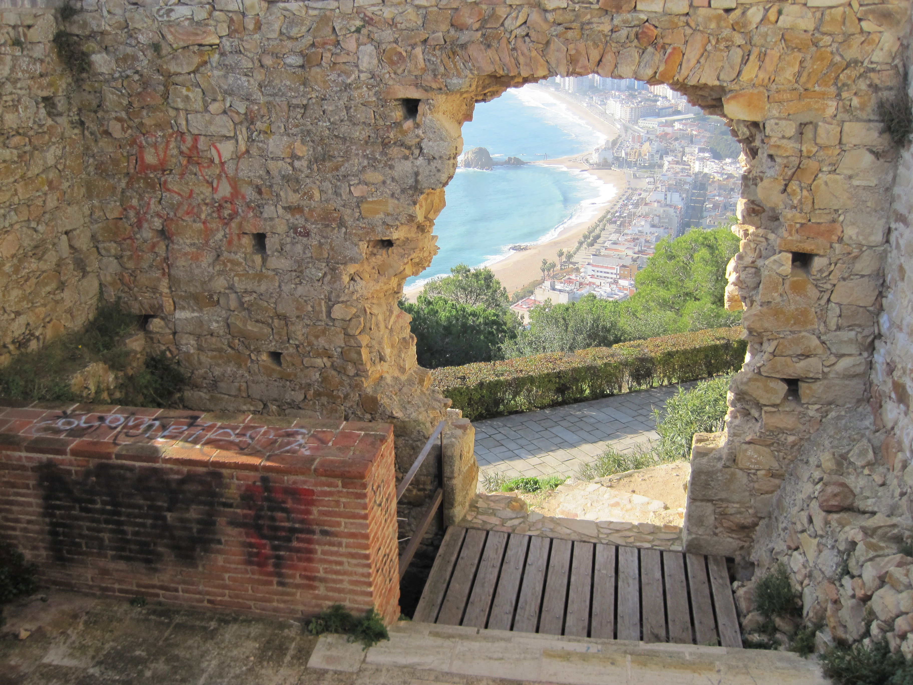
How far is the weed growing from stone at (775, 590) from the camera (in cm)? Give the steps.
Edge pixels: (779, 561), (779, 616)
Real span ≈ 32.4 cm
Span in pixels = 616 - 561 = 55 px
Focal length ≈ 750 px
Distance = focal length * real span / span in pixels = 750 * 32.4 / 55 = 441.8 cm
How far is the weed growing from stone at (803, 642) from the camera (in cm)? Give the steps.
Edge pixels: (804, 629), (803, 656)
Real span ≈ 14.4 cm
Span in pixels = sqrt((804 - 803)^2 + (656 - 629)^2) = 27 px
Distance = focal length * real span / span in pixels = 750 * 14.4 / 27 = 400.0 cm
